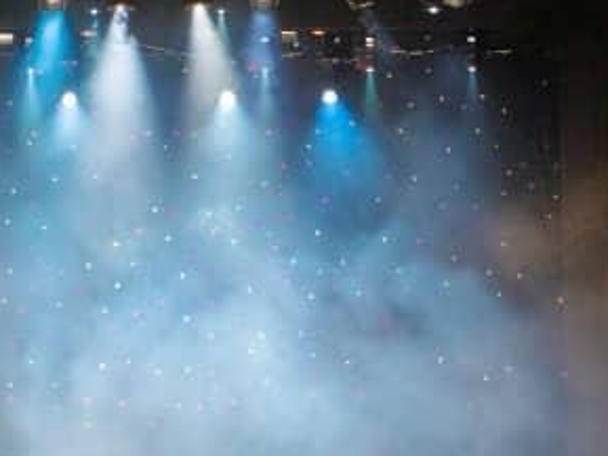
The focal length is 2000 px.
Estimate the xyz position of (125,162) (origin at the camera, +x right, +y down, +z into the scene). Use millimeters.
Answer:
(-1317, -481, 14718)

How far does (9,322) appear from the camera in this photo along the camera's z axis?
14.6 m

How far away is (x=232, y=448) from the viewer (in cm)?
1482

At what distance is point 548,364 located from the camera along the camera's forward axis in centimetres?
1490

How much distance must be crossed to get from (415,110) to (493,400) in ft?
7.30

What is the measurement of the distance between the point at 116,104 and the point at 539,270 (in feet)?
11.0

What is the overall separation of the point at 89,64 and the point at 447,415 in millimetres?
3698

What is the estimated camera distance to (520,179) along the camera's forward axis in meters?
15.0

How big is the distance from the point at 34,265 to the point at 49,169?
72cm

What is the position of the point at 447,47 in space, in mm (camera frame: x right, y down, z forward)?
(1045, -1326, 14846)

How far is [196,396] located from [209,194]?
4.92ft

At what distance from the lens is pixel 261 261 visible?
14.8 metres

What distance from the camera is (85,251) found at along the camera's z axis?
14686mm

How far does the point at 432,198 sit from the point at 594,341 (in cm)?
198

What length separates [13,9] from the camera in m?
14.2

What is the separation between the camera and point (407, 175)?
14930 mm

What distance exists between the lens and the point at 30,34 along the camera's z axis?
1441 centimetres

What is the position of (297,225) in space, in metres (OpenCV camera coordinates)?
(-0.05, -0.02, 14.85)
